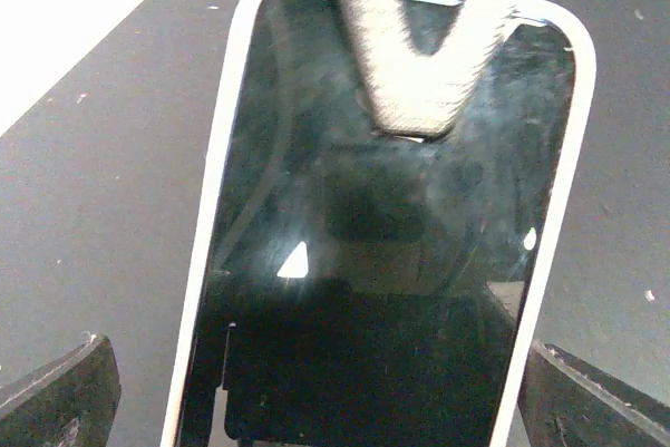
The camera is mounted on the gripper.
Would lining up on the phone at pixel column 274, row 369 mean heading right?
No.
